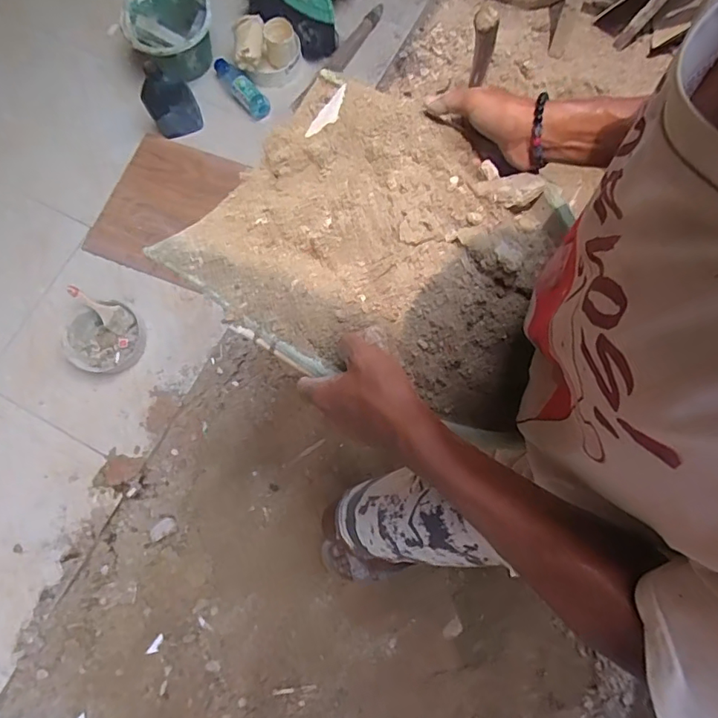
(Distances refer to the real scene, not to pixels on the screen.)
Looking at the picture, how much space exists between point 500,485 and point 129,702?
117.5cm

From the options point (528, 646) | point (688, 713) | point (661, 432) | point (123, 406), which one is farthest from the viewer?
point (123, 406)

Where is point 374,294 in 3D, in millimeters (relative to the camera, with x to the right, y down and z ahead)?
(14, -58, 468)

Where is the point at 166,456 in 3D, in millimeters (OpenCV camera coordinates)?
(-462, 234, 1250)

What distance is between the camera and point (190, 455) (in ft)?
4.184

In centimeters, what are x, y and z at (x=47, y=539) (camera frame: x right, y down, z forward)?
(-70.0, 40.5, 117.2)

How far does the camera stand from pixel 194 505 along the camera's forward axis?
1.250m

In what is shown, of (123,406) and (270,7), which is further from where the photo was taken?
(270,7)

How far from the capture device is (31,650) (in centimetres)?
112.0

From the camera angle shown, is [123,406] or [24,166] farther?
[24,166]

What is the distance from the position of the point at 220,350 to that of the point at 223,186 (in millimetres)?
452

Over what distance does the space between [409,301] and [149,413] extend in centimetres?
96.6

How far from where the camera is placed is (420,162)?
1.721 feet

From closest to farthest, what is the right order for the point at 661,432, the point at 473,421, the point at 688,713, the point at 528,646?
the point at 661,432
the point at 688,713
the point at 473,421
the point at 528,646

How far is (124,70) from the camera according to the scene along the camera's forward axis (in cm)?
154.2

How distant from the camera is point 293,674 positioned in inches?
45.49

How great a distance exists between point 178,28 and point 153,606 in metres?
1.459

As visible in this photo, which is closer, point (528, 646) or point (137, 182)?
point (528, 646)

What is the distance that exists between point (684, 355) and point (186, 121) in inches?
58.22

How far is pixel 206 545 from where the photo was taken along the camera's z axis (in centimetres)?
122.9

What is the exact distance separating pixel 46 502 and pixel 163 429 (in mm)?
298

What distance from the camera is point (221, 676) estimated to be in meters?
1.166

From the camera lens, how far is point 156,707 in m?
1.135
